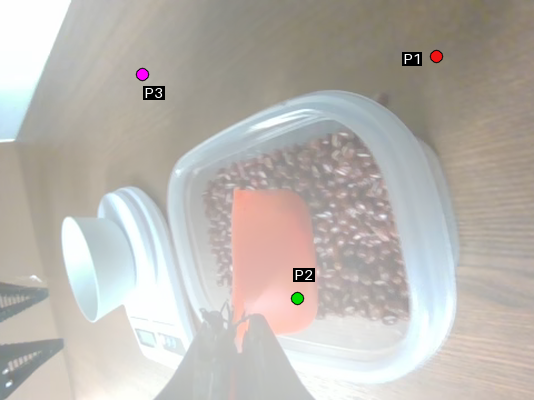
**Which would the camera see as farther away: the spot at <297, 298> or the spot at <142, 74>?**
The spot at <142, 74>

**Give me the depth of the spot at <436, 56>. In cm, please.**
17.3 centimeters

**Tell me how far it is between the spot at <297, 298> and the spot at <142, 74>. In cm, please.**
33.9 centimeters

